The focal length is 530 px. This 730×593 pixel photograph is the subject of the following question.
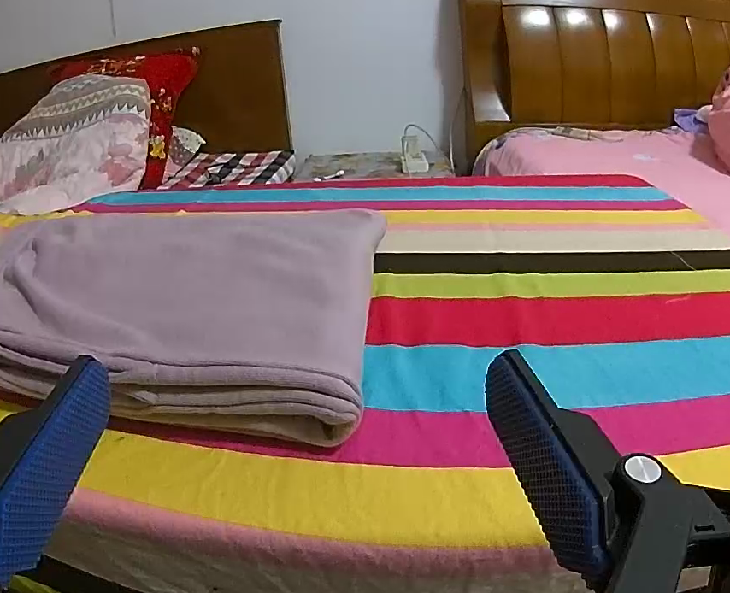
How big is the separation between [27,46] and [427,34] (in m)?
1.603

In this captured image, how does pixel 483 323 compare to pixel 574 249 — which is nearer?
pixel 483 323

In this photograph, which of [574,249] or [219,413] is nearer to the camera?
[219,413]

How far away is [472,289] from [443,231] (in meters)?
0.126

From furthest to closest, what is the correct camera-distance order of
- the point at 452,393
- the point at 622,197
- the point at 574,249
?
the point at 622,197
the point at 574,249
the point at 452,393

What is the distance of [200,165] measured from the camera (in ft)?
5.374

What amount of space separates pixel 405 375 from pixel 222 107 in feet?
5.519

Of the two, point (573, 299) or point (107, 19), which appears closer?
point (573, 299)

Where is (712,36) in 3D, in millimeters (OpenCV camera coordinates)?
(1287, -854, 1419)

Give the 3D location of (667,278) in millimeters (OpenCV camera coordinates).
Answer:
(249, -7, 384)

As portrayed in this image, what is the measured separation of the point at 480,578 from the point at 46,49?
224.5 centimetres

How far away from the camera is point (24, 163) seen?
1.347 meters

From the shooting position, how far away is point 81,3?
158.1 cm

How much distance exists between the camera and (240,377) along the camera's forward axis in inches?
9.35

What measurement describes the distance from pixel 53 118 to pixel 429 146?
1266 millimetres

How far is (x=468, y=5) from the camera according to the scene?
4.885ft

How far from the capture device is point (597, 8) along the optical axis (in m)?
1.446

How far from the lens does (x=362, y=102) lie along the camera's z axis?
1.754 meters

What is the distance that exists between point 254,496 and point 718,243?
1.556ft

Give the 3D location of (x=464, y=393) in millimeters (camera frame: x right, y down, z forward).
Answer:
(55, 54, 286)

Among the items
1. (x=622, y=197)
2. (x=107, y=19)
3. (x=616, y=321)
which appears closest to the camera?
(x=616, y=321)

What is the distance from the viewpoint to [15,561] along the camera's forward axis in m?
0.066

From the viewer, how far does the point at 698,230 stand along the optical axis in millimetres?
479
